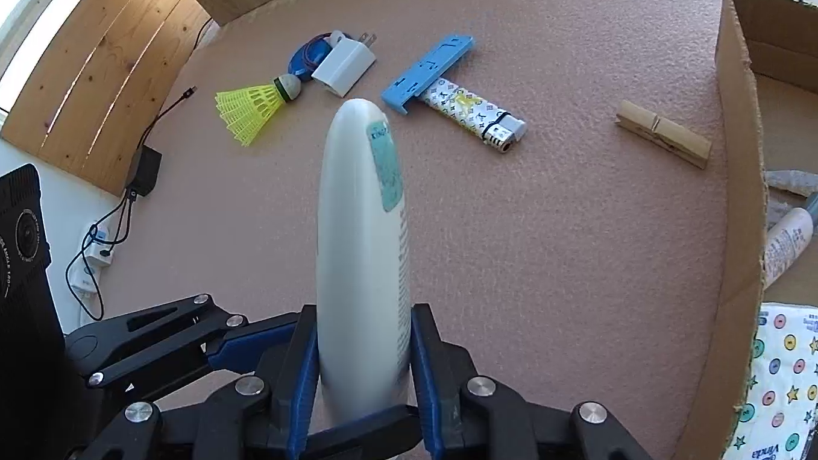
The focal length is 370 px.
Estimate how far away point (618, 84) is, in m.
0.175
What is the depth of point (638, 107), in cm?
15.4
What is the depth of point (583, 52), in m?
0.195
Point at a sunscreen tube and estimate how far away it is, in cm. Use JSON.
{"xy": [363, 234], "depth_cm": 8.7}
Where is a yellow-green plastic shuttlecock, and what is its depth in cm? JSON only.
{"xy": [246, 110], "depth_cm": 32.5}
